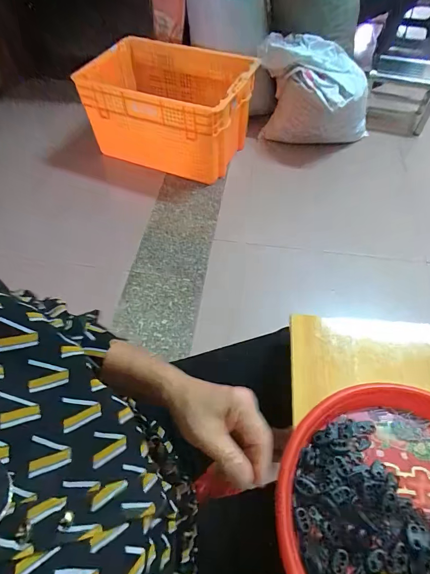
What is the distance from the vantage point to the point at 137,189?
4.512ft

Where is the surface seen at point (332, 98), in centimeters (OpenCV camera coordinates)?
(45.2, -72.7, 131.6)

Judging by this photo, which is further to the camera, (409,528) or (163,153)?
(163,153)

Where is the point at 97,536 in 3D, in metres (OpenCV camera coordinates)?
(-0.071, 0.150, 0.205)

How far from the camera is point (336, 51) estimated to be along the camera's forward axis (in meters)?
1.491

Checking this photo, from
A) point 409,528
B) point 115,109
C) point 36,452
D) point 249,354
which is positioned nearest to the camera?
point 36,452

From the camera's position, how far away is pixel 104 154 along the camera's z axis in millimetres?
1479

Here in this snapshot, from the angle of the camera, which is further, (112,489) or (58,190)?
(58,190)

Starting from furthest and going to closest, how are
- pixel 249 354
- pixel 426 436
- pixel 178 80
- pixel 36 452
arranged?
1. pixel 178 80
2. pixel 249 354
3. pixel 426 436
4. pixel 36 452

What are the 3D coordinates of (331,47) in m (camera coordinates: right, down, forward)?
(0.502, -1.028, 1.466)

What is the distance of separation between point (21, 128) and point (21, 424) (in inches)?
69.00

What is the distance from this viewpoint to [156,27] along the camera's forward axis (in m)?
1.421

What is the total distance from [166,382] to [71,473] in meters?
0.124

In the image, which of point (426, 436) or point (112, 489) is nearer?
point (112, 489)

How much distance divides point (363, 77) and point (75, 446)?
5.772 ft

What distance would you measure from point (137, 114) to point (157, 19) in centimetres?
48.3

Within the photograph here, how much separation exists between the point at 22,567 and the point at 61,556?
0.022 m

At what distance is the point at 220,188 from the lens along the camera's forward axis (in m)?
1.388

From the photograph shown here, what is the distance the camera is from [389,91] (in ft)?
5.505

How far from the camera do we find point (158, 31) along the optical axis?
142.3cm

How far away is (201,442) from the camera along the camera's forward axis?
0.301m

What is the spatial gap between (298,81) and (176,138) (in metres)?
0.566

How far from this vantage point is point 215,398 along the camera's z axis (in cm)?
31.1
